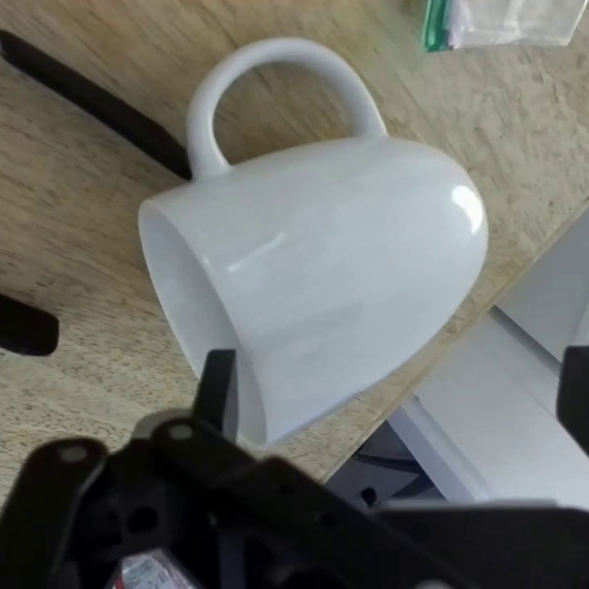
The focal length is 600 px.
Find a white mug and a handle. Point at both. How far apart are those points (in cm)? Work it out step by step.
White mug: pixel (316, 244), depth ≈ 17.4 cm
Handle: pixel (286, 50), depth ≈ 20.3 cm
Gap across the image ≈ 6.9 cm
Depth gap = 20.3 - 17.4 = 2.9 cm
Straight-line distance = √(gap across the image² + depth gap²) = √(6.9² + 2.9²) = 7.5 cm
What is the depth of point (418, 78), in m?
0.247
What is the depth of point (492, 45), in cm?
25.2
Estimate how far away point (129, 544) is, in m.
0.115
